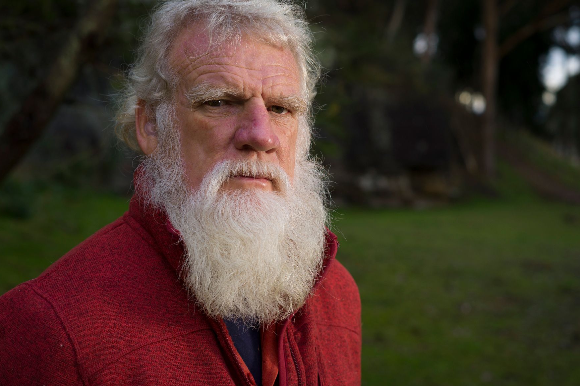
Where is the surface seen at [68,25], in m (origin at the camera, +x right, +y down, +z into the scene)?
(-1.52, -1.15, 3.62)

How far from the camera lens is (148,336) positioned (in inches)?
53.7

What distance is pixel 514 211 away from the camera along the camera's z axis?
15139mm

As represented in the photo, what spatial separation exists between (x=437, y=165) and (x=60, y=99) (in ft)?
46.1

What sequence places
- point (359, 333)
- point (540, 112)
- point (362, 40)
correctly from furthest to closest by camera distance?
1. point (540, 112)
2. point (362, 40)
3. point (359, 333)

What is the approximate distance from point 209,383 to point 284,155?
29.0 inches

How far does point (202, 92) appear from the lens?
159 cm

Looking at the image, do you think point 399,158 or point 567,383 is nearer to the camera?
point 567,383

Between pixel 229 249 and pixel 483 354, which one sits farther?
pixel 483 354

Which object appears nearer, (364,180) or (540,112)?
(364,180)

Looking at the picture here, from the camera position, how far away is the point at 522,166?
21.9 meters

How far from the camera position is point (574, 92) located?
32397 millimetres

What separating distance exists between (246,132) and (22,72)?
3.54 metres

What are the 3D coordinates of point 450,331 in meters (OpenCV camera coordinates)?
(1.85, 1.60, 5.94)

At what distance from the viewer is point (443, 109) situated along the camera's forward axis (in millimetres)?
17570

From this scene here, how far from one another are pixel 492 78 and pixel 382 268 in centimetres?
1261

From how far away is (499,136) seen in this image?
2501cm

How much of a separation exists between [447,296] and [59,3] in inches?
229

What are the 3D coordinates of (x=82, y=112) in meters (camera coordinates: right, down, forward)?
(-3.70, -1.44, 9.39)

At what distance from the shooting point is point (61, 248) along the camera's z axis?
21.6ft

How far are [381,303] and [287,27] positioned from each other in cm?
563

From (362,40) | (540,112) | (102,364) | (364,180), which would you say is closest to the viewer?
(102,364)

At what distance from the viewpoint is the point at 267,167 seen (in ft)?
5.33
